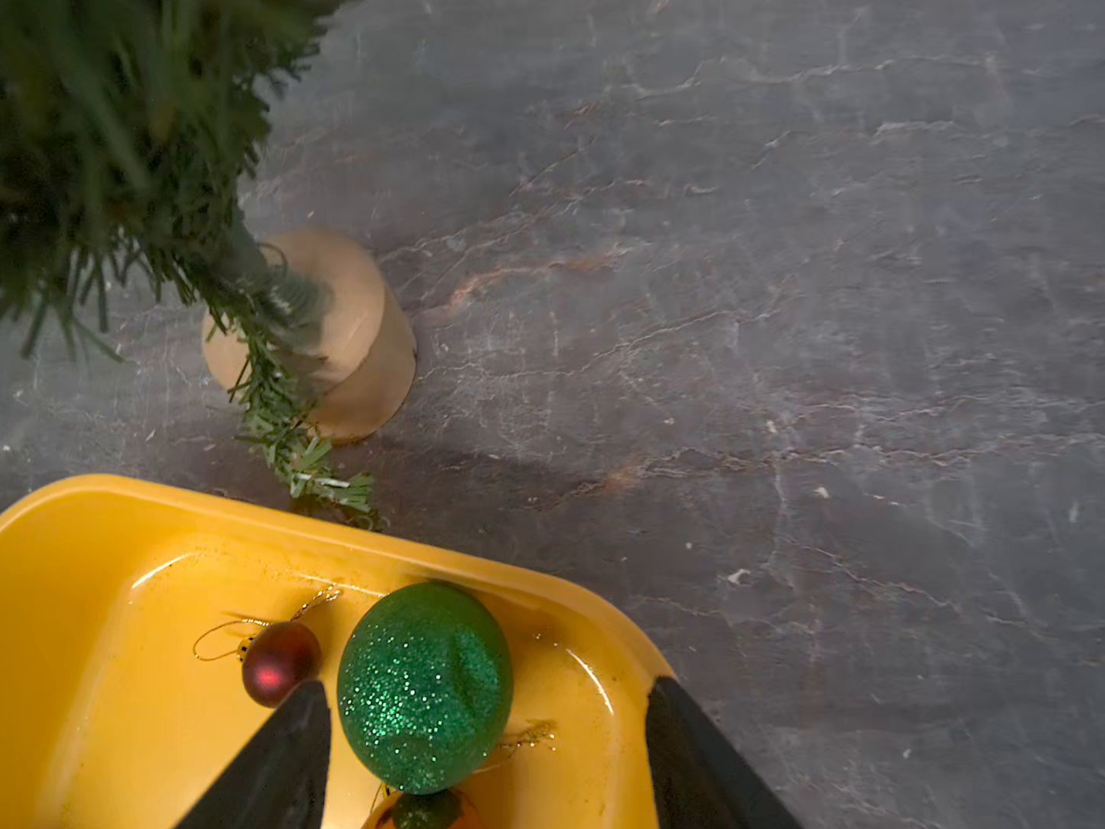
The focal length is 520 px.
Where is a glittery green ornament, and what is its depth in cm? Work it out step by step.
Location: (423, 668)
Edge pixels: (338, 687), (511, 687)
Size in the image = 511 - 338 = 173 px
True size ~ 5.3 cm
Distance = focal length * true size / size in the image = 520 * 5.3 / 173 = 15.9 cm
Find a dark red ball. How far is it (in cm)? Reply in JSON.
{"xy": [284, 656], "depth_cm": 18.8}
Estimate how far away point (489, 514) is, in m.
0.223
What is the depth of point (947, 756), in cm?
17.7
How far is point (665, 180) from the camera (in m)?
0.262
